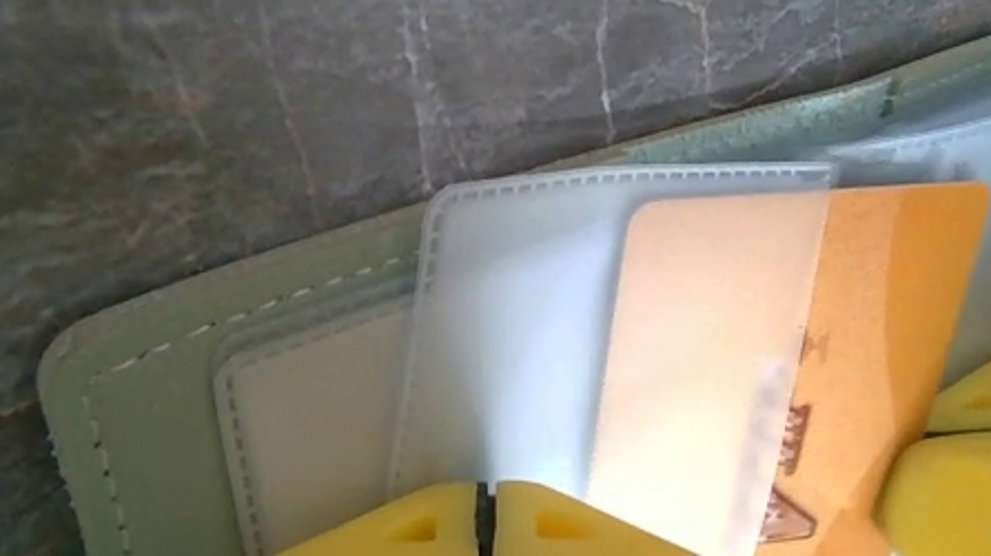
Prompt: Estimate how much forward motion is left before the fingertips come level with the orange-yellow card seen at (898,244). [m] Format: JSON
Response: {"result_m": 0.026}

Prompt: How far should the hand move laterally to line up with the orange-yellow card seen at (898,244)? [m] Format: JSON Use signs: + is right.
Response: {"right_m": 0.051}

